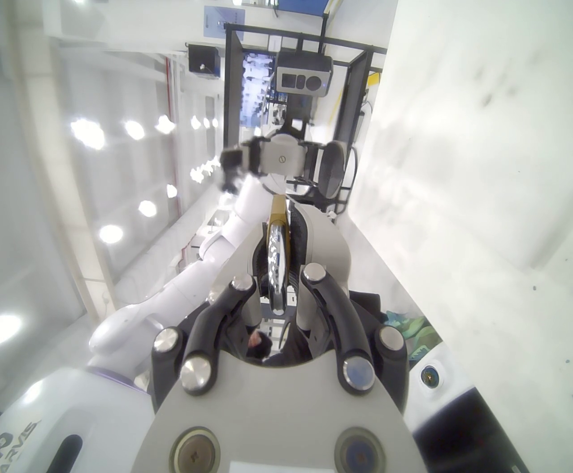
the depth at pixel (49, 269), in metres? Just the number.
3.01
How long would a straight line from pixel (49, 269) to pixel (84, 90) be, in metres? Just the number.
2.72
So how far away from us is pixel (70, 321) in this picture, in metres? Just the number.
3.45
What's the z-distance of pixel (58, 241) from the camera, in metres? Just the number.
3.06
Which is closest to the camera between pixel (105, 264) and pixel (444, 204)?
pixel (444, 204)
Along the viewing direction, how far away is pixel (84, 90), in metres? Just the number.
2.77
